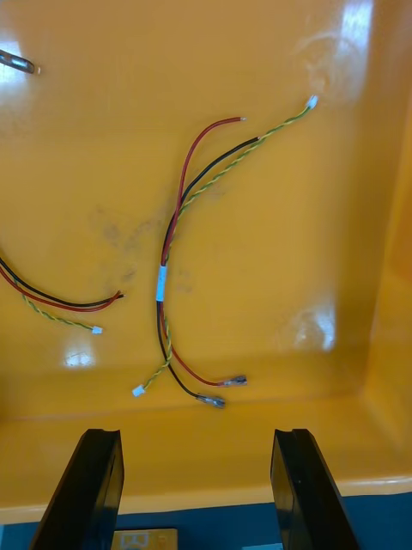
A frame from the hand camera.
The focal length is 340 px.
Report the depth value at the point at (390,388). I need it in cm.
22.9 cm.

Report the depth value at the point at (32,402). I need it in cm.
25.0 cm.

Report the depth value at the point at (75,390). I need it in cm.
24.7 cm.

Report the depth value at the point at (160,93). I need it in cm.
17.5 cm.

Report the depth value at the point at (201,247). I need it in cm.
20.9 cm.

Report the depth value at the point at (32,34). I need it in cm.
16.2 cm.

